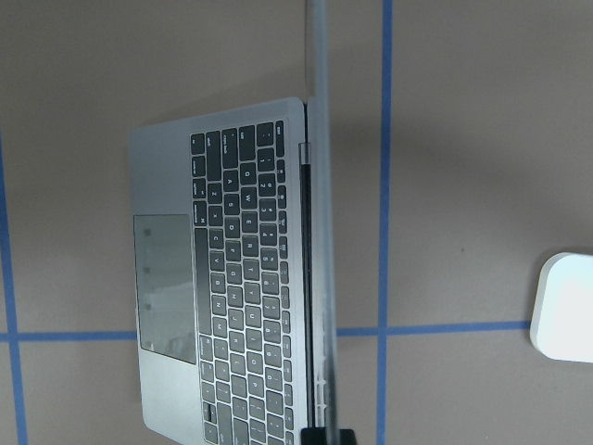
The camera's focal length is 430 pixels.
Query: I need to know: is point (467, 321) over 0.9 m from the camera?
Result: no
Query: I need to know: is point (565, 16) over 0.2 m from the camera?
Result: yes
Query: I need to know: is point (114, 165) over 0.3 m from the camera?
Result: yes
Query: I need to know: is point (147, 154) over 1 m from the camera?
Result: no
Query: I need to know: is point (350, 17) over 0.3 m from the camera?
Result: yes
